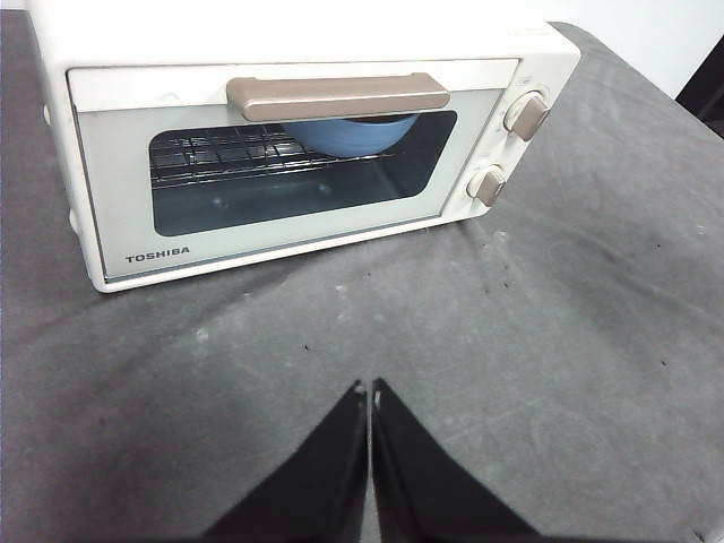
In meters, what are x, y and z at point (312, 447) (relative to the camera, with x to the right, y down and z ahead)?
(-0.010, 0.031, 0.090)

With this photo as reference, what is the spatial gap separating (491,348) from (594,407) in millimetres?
99

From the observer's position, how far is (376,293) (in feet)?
1.509

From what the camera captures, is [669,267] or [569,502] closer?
[569,502]

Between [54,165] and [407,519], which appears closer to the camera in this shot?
[407,519]

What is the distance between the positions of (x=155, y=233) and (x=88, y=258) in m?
0.044

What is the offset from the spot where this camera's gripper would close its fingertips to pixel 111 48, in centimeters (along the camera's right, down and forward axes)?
(-12.3, -13.5, 12.0)

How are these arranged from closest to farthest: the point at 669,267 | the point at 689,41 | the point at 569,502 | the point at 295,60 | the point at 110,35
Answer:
the point at 110,35 → the point at 295,60 → the point at 569,502 → the point at 669,267 → the point at 689,41

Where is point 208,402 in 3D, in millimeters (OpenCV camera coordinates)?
(-112, 90, 357)

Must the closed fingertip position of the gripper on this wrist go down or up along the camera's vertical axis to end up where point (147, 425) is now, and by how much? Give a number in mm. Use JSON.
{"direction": "down", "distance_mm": 70}

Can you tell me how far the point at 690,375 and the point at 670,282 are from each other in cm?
12.7

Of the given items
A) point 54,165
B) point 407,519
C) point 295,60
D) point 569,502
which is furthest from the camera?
point 54,165

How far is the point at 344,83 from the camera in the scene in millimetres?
303

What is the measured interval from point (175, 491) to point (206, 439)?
36mm

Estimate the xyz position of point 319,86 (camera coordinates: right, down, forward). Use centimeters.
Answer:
(-2.9, -10.6, 29.3)

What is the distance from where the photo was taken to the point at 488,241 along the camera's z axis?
21.57 inches

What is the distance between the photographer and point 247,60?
27.3 centimetres

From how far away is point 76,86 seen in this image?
0.244 meters

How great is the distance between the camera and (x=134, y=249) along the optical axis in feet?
1.153

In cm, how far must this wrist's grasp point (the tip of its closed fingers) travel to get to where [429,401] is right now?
29.5

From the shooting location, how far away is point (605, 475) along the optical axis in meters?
0.405

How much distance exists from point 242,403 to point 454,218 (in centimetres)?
27.4

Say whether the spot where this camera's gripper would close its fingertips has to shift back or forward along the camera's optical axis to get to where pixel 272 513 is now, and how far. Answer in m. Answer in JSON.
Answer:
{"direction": "back", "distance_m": 0.051}

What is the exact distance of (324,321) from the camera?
1.396 feet

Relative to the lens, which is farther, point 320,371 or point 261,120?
point 320,371

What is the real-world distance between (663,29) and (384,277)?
129.0 centimetres

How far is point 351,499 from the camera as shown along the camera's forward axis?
0.314ft
